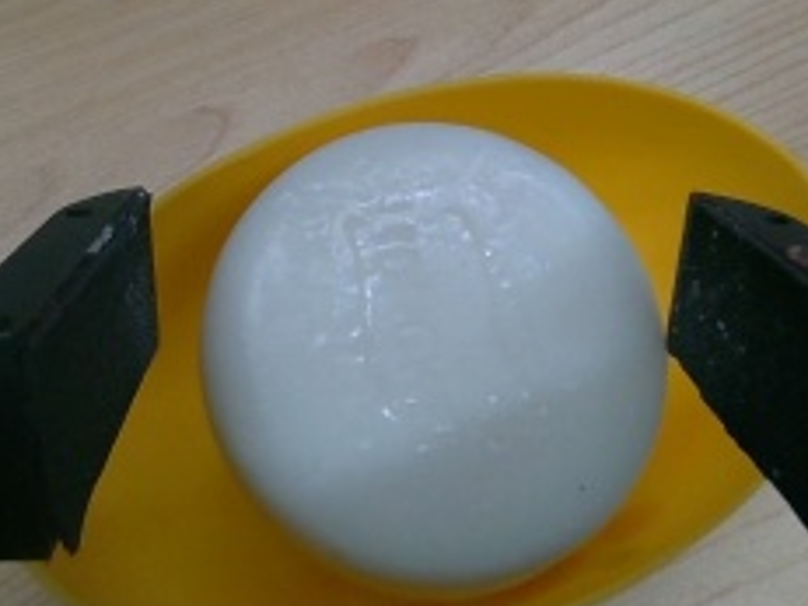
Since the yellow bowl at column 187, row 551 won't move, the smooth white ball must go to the left in the image to meet it.
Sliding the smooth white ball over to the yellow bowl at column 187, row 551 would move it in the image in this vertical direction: down.
